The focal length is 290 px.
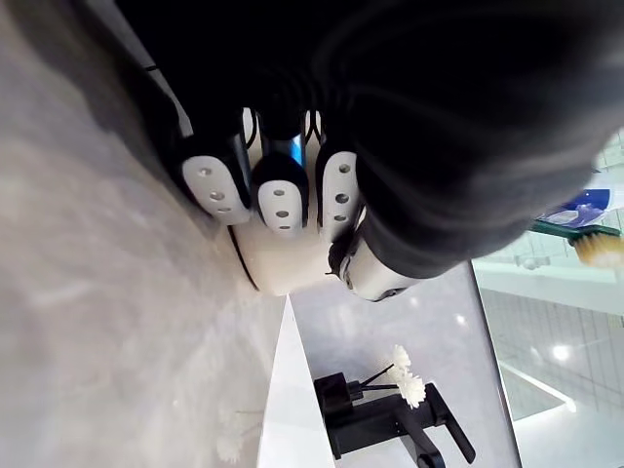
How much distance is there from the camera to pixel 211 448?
8.3 cm

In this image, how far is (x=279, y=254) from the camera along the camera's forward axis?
169mm

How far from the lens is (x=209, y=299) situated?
0.104m

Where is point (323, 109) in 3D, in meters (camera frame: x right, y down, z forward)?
(0.001, -0.033, 0.072)

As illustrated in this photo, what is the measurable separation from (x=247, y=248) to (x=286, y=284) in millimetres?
33

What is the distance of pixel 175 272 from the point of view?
0.084 meters

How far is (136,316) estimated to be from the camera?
6.3 centimetres

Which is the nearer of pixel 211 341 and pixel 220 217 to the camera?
pixel 211 341

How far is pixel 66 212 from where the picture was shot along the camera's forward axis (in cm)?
5.0

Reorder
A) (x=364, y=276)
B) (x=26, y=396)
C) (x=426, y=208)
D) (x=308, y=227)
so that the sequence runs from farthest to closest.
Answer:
(x=308, y=227) → (x=364, y=276) → (x=426, y=208) → (x=26, y=396)

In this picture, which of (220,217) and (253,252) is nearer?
(220,217)

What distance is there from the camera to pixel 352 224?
115mm

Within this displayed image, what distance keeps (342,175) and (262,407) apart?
0.114 metres

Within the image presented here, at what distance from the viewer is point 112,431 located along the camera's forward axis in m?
0.050

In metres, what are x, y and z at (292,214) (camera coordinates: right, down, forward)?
(-0.011, -0.011, 0.114)

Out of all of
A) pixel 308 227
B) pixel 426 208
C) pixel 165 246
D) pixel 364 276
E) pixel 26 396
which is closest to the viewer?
pixel 26 396

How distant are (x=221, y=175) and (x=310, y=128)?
36 mm

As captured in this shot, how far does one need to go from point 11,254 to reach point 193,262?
60mm

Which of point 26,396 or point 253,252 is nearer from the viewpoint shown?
point 26,396

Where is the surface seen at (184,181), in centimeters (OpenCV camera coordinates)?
(-4.5, -2.1, 9.8)

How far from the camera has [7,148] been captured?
1.63 inches

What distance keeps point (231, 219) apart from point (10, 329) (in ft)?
0.290
